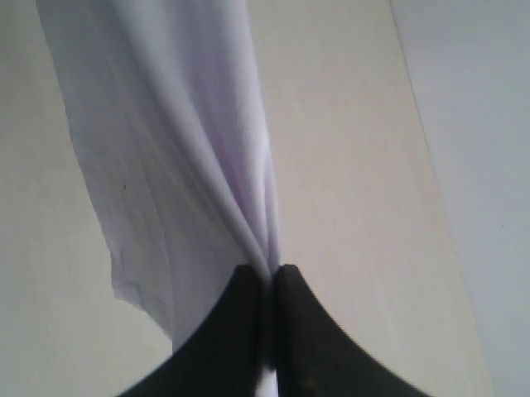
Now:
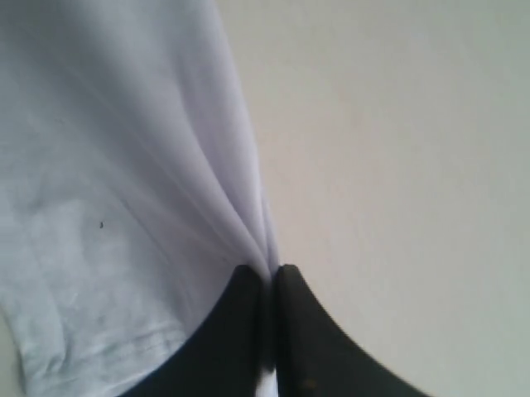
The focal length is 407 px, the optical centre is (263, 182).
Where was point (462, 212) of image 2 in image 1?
[285, 234]
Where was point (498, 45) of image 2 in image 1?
[326, 114]
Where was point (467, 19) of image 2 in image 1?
[304, 92]
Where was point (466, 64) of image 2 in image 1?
[300, 125]
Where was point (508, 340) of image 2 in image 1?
hidden
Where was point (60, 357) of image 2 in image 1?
out of view
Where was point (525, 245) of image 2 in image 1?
[333, 264]
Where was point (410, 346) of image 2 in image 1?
hidden
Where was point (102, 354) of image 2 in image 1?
out of view
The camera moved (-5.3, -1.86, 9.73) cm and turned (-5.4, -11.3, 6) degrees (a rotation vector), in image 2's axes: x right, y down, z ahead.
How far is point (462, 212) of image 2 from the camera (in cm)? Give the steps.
Match in image 1: (285, 234)
Lens distortion: small
Without the rotation = (285, 234) rotated by (5.4, 11.3, -6) degrees = (370, 189)
Disparity in x = 370 - 462 = -92 px
Pixels from centre = 370 - 263 = 107 px
Depth = (focal length * move right - pixels from centre * move ahead) / disparity = (407 * (-5.3) - 107 * 9.73) / (-92) = (-2157.1 - 1041.11) / (-92) = -3198.21 / (-92) = 34.8 cm
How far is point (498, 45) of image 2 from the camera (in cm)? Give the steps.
Match in image 1: (326, 114)
Lens distortion: small
Without the rotation = (326, 114) rotated by (5.4, 11.3, -6) degrees = (404, 58)
Disparity in x = 404 - 498 = -94 px
Pixels from centre = 404 - 263 = 141 px
Depth = (focal length * move right - pixels from centre * move ahead) / disparity = (407 * (-5.3) - 141 * 9.73) / (-94) = (-2157.1 - 1371.93) / (-94) = -3529.03 / (-94) = 37.5 cm
